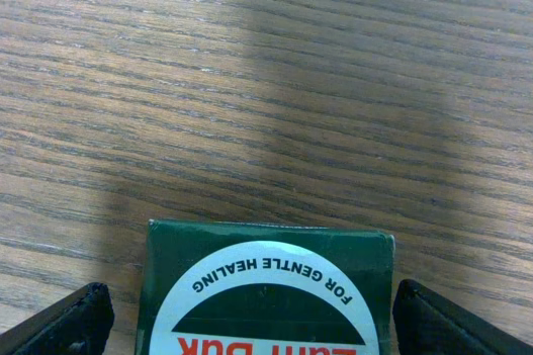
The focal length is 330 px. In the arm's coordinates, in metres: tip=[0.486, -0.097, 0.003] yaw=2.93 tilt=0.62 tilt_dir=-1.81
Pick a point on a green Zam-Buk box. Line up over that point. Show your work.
Green Zam-Buk box: at (266, 293)
Going straight down, the gripper lands at: (241, 298)
Error right in the image ≈ 0.006 m
Error up in the image ≈ 0.004 m
Image right, in the arm's axes = (cos(yaw), sin(yaw)) = (cos(2.93), sin(2.93)) = (-0.978, 0.210)
Image up, in the arm's axes = (-sin(yaw), cos(yaw)) = (-0.210, -0.978)
Move = error right · image right + error up · image up = 0.006 · (-0.978, 0.210) + 0.004 · (-0.210, -0.978) = (-0.007, -0.003) m
Target = tip + move = (0.486, -0.097) + (-0.007, -0.003) = (0.479, -0.100) m
Distance to move = √((-0.007)² + (-0.003)²) = 0.008 m
Lined up before moving (within 0.02 m)? 0.008 < 0.02, so yes
